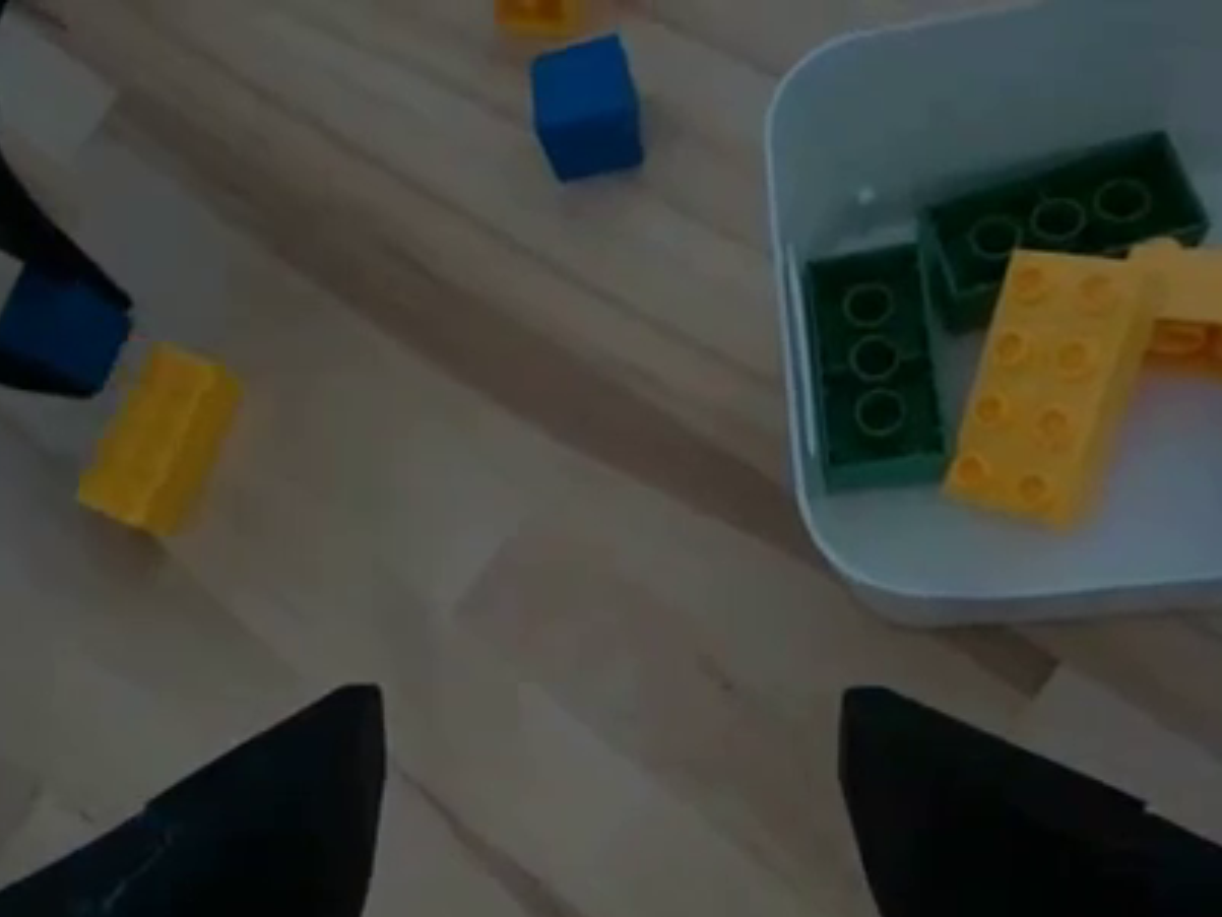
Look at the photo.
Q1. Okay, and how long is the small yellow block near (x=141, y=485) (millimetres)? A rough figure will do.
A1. 64 mm or so.

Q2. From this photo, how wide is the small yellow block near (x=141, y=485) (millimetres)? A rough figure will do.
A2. Around 37 mm, I'd say.

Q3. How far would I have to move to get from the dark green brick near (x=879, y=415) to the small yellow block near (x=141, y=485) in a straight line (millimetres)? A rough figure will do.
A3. Looks like 242 mm.

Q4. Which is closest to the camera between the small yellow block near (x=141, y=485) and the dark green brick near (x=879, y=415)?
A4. The dark green brick is closer.

